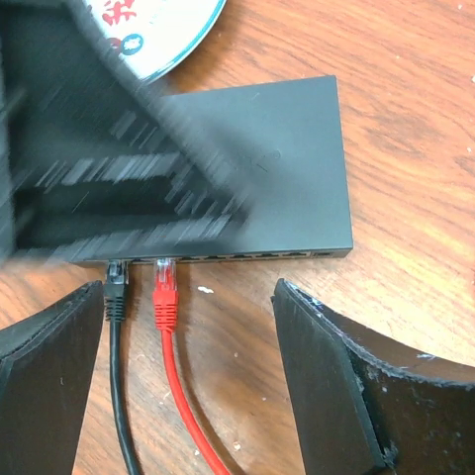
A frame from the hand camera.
Where in the image do you see the black switch, and how far from the camera (in centimeters)? Format: JSON
=> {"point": [271, 168], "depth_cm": 21.1}
How far does the black plug seen at (114, 282) sit to either side of the jaws? Report lengths in centimeters. Format: JSON Positive means right.
=> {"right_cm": -4.2}
